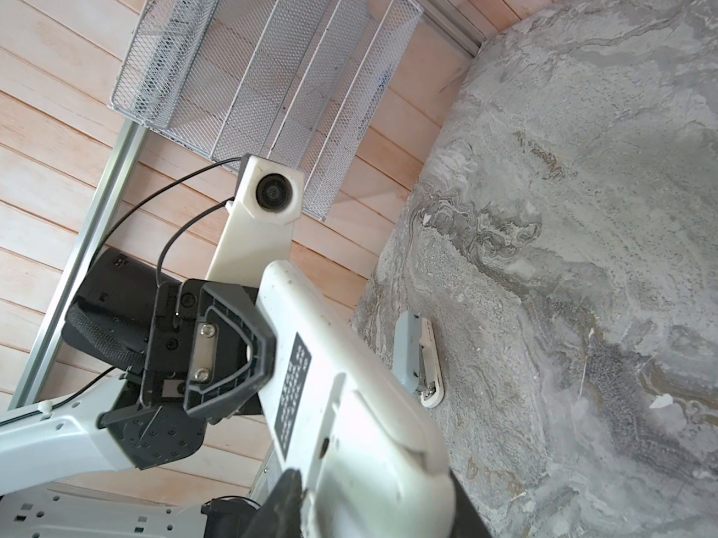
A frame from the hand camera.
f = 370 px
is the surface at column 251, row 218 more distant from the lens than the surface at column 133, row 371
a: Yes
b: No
b: No
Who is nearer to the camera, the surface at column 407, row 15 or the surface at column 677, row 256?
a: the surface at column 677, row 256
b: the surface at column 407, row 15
a: the surface at column 677, row 256
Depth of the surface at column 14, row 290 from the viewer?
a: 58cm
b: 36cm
a: 58cm
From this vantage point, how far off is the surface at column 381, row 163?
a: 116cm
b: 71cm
b: 71cm
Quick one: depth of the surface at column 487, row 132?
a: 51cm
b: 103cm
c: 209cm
a: 51cm
